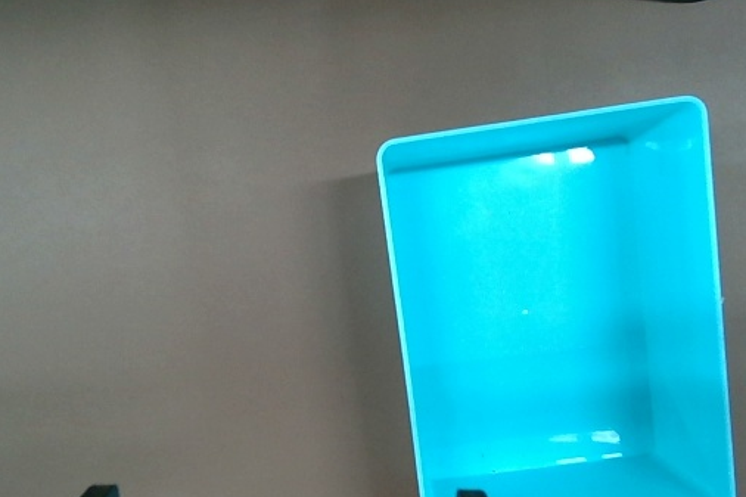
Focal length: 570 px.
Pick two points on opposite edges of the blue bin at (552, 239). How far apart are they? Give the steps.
Physical size ≈ 24.9 cm
Edges: (401, 341), (720, 303)
Size in the image = sqrt((720 - 401)^2 + (341 - 303)^2) = 321 px
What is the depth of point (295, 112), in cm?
52.2
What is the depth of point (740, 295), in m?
0.517
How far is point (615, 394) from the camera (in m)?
0.520
